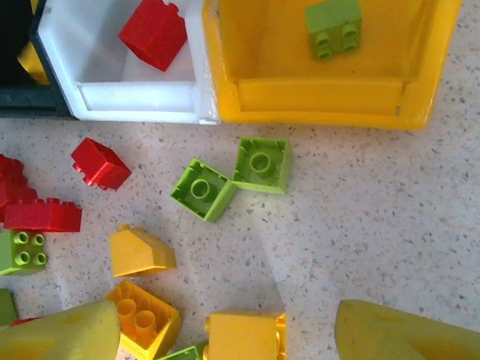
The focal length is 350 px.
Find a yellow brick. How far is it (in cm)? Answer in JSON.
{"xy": [138, 254], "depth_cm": 22.3}
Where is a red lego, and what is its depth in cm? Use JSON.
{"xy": [154, 32], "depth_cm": 25.5}
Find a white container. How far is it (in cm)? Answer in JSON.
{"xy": [107, 84], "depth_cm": 24.5}
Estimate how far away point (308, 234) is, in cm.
22.0
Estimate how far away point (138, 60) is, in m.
0.30
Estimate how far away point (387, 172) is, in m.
0.21
